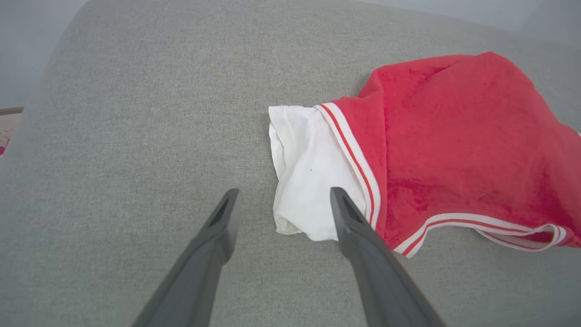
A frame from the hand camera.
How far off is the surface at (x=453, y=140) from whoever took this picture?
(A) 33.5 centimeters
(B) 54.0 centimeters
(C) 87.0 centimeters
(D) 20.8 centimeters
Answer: (D)
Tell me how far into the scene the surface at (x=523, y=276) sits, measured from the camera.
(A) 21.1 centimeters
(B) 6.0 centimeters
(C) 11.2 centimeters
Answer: (A)
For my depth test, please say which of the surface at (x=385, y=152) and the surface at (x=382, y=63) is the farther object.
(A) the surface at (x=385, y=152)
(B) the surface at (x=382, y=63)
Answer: (B)
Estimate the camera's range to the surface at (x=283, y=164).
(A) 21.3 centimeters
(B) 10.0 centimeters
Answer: (A)
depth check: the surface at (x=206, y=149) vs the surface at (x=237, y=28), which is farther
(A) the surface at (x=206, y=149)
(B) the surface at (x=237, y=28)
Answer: (B)
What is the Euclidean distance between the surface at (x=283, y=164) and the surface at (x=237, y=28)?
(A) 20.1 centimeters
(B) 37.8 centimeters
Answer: (A)
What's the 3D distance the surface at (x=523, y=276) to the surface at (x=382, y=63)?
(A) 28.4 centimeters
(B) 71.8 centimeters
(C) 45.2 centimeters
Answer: (A)
